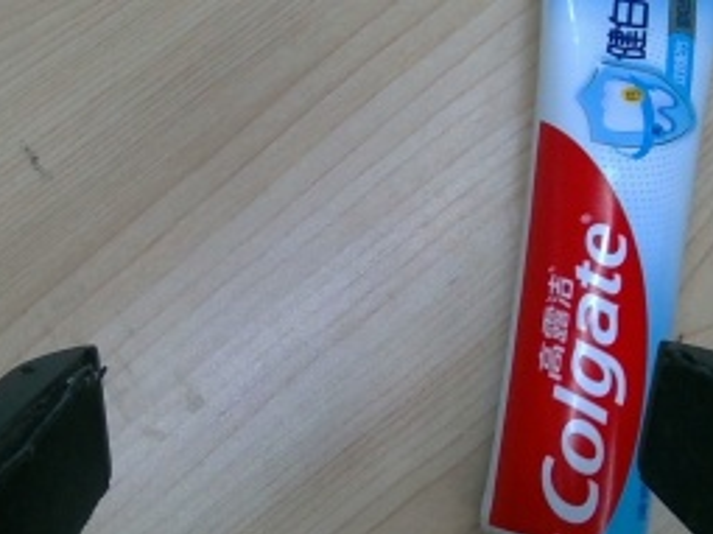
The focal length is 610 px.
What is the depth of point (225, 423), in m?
0.185
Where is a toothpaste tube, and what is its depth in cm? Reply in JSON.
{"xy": [624, 48], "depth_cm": 16.3}
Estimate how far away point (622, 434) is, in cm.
14.1
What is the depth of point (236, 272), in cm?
19.2
